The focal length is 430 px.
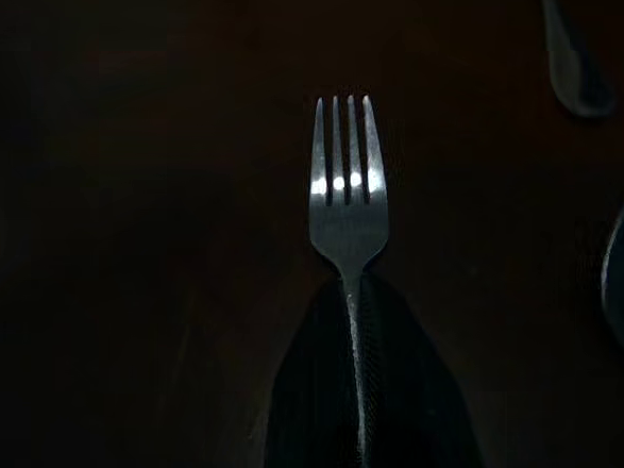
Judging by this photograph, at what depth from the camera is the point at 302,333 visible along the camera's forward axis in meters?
0.09

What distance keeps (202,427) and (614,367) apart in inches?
4.01

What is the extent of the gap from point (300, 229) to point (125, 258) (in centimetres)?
5.1

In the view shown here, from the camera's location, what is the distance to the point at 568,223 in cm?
12.3

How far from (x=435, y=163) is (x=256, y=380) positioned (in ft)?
0.27

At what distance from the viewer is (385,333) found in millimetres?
84

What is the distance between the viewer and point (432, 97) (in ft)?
0.47

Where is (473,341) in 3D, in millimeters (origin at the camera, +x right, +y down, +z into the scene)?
(41, 28, 111)

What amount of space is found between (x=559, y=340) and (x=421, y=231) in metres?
0.04

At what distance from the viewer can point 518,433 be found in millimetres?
101

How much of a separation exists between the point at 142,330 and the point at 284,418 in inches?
2.31

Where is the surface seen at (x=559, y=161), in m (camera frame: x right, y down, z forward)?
(0.075, -0.022, 0.131)

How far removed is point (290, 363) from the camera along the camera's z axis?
0.08 meters

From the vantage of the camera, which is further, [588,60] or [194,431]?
[588,60]

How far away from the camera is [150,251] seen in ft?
0.40

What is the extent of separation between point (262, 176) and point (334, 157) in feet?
0.07

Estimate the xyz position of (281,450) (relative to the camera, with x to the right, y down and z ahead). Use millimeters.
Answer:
(-5, 34, 67)

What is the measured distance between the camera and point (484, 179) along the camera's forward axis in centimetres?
13.0

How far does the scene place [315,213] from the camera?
116mm
